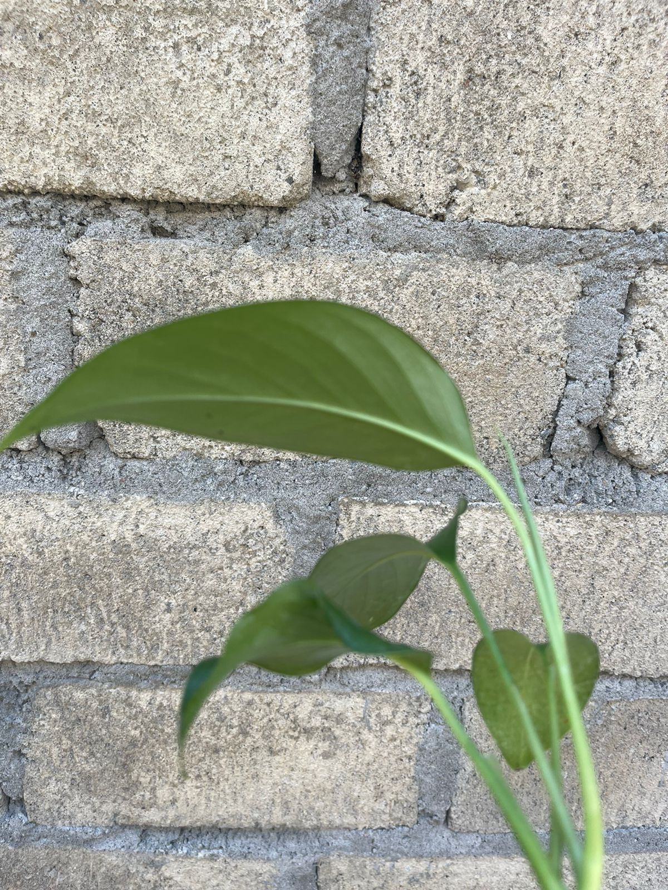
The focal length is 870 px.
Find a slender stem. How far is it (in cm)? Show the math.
Position in the image: (525, 720)
Edges: (453, 563), (579, 864)
Apparent size = √((579 − 453)² + (864 − 563)²) = 326 px
Actual size ≈ 8.6 cm
Distance from the camera = focal length × actual size / apparent size = 870 × 8.6 / 326 = 23.0 cm
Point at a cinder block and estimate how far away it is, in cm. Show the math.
Position in the image: (398, 288)
Edges: (81, 281), (565, 345)
Apparent size = √((565 − 81)² + (345 − 281)²) = 488 px
Actual size ≈ 23.5 cm
Distance from the camera = focal length × actual size / apparent size = 870 × 23.5 / 488 = 41.9 cm
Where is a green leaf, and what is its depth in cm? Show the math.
Position in the image: (288, 643)
Edges: (190, 675), (427, 653)
Apparent size = √((427 − 190)² + (675 − 653)²) = 238 px
Actual size ≈ 6.3 cm
Distance from the camera = focal length × actual size / apparent size = 870 × 6.3 / 238 = 23.0 cm
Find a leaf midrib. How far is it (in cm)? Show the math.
Position in the image: (296, 404)
Edges: (29, 415), (474, 461)
Apparent size = √((474 − 29)² + (461 − 415)²) = 447 px
Actual size ≈ 12.1 cm
Distance from the camera = focal length × actual size / apparent size = 870 × 12.1 / 447 = 23.6 cm
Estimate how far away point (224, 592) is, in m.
0.443
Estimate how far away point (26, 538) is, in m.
0.435
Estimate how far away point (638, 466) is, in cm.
45.1
